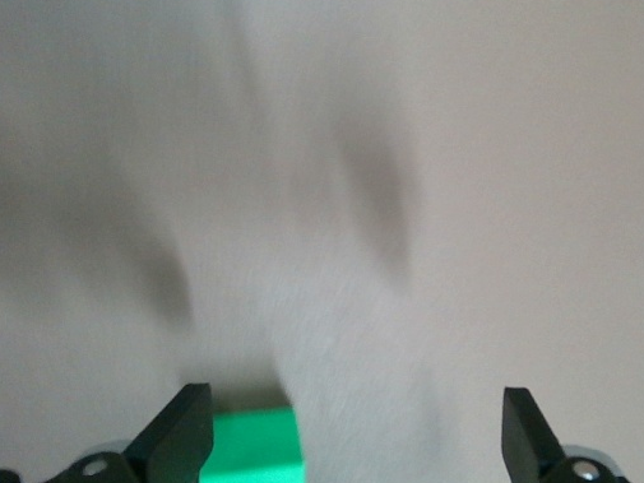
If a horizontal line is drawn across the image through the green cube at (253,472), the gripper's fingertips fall above it.
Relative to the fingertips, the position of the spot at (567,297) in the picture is higher.
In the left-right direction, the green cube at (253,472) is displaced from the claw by 3.7 centimetres left.
